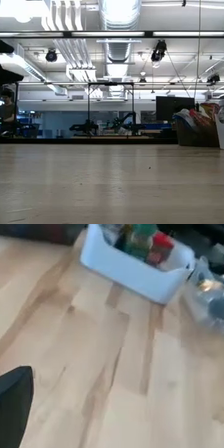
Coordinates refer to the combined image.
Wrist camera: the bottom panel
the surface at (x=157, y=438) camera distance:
326 millimeters
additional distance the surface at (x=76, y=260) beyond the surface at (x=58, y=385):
236 millimeters
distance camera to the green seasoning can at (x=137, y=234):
512 millimeters
